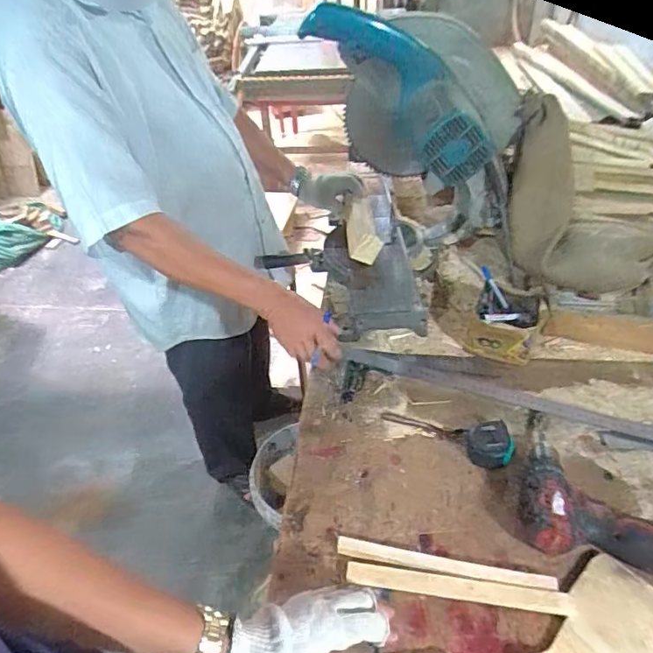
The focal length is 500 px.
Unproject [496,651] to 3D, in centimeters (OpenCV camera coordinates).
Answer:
(18.0, 34.4, 51.5)

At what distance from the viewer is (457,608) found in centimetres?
54.8

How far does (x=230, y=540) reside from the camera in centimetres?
138.7

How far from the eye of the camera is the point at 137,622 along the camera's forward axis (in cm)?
40.7

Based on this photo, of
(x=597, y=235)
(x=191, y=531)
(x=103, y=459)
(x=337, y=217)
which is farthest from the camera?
(x=103, y=459)

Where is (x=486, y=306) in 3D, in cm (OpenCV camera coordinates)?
(27.4, -3.3, 84.9)

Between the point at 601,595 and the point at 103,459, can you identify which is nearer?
the point at 601,595

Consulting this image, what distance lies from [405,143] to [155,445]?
1.25 metres

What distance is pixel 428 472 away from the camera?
2.209 ft

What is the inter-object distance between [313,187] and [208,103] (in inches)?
10.25

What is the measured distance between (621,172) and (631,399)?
465mm

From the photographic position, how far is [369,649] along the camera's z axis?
0.52 metres

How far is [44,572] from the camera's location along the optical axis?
0.39m

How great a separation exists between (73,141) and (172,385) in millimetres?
1112

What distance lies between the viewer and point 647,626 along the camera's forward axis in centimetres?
51.0

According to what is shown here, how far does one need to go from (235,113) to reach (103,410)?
1.17 metres

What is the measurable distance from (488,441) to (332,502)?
22.4 centimetres

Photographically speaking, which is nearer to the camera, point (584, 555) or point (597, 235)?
point (584, 555)

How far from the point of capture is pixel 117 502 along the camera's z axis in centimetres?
149.4

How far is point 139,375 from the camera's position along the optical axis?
1.83 meters

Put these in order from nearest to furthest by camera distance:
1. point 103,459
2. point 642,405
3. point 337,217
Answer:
point 642,405
point 337,217
point 103,459

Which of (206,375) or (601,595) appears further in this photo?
(206,375)

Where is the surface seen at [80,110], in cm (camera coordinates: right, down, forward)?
(-37.4, -32.7, 76.2)
